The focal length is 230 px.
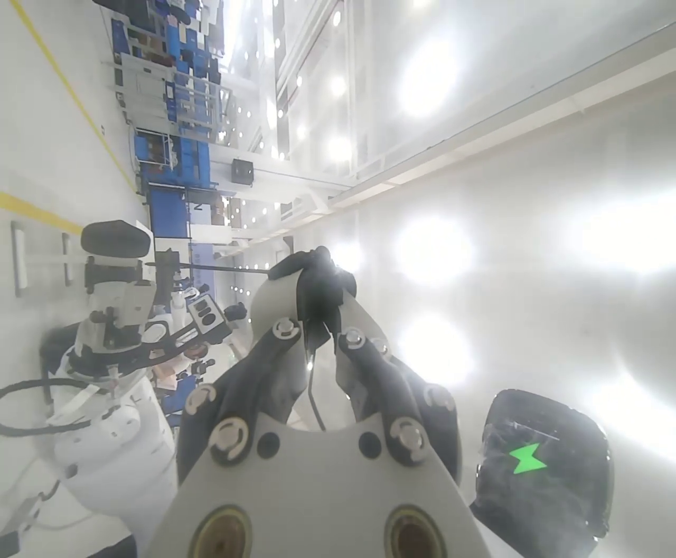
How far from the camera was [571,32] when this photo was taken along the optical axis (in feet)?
9.31

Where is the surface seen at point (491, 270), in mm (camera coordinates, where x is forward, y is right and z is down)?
(3561, 2523, -104)

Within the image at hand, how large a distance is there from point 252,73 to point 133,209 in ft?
15.25

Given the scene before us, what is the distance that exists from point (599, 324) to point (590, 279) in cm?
52.9

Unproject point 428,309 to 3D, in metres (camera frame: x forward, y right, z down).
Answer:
(4.302, 1.893, 0.599)

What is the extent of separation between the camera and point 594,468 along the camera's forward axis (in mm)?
332

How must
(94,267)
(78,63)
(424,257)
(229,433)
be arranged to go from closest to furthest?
(229,433) → (94,267) → (78,63) → (424,257)

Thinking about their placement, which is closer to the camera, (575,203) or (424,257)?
(575,203)

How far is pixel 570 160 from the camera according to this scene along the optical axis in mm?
2903

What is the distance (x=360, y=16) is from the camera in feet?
16.05

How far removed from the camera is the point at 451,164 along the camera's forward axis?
3.97 metres

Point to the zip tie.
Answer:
(210,266)

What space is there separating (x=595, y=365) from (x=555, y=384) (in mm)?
486

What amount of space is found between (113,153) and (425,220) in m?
5.19

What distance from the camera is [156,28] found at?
14.161ft

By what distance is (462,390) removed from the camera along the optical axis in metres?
3.91

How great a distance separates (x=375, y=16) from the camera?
468.5cm

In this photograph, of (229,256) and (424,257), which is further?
(229,256)
